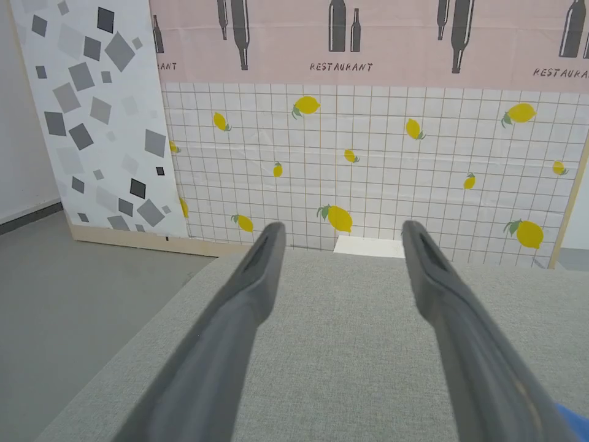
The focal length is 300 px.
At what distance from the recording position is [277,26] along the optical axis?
80.4cm

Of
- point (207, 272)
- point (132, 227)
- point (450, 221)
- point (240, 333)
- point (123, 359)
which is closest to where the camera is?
point (240, 333)

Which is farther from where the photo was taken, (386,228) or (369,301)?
(386,228)

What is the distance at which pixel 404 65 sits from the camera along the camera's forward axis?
29.74 inches

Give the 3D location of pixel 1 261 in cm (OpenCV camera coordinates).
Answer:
(-118.6, 16.3, 130.6)

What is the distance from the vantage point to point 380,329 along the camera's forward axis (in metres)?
0.312

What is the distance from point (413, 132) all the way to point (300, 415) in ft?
2.560

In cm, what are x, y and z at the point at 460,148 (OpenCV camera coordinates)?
(47.3, -20.9, 79.6)

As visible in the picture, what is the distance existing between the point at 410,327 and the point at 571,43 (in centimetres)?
85.5

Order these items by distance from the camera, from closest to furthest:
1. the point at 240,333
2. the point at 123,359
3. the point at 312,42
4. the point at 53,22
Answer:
the point at 240,333
the point at 123,359
the point at 312,42
the point at 53,22

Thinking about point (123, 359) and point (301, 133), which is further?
point (301, 133)

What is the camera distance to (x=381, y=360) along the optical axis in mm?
278

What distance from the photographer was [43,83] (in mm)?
1086

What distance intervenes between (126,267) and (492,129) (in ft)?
4.323

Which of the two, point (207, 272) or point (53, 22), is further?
point (53, 22)

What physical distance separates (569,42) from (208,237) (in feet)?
4.090

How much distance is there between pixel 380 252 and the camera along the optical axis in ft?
2.962

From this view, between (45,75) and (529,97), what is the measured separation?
1.526m

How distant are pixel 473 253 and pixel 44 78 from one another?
5.135ft

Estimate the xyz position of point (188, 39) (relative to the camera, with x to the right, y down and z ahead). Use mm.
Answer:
(-309, -531, 885)

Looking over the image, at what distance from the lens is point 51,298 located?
1051mm

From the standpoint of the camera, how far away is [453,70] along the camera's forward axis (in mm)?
727

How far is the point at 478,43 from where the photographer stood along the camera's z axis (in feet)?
2.254
